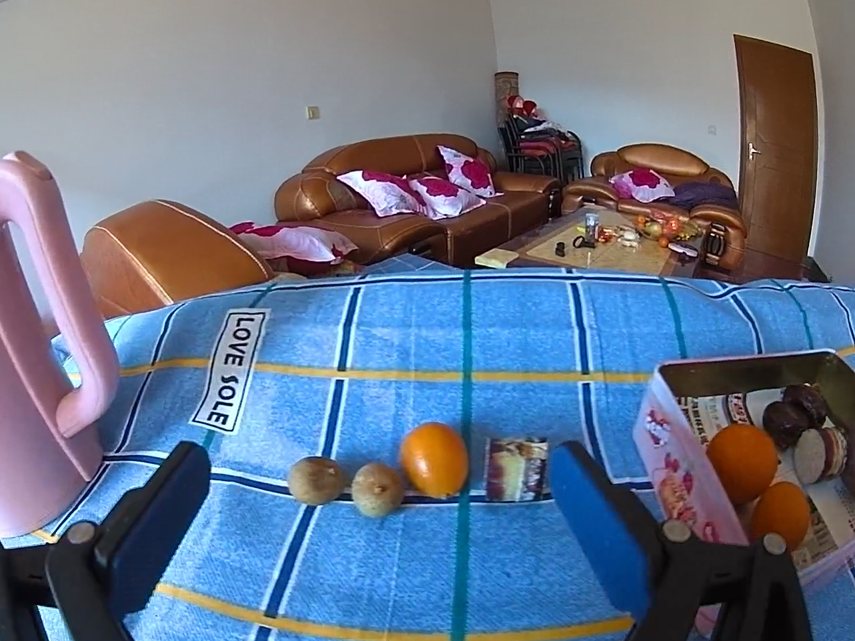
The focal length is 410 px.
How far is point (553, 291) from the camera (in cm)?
26.7
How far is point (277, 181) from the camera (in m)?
2.349
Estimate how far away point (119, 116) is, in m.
1.560
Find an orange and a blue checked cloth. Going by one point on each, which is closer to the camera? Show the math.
Orange: pixel (432, 451), depth ≈ 19.5 cm
Blue checked cloth: pixel (451, 617), depth ≈ 13.5 cm
Comparison: 13.5 < 19.5
Answer: blue checked cloth
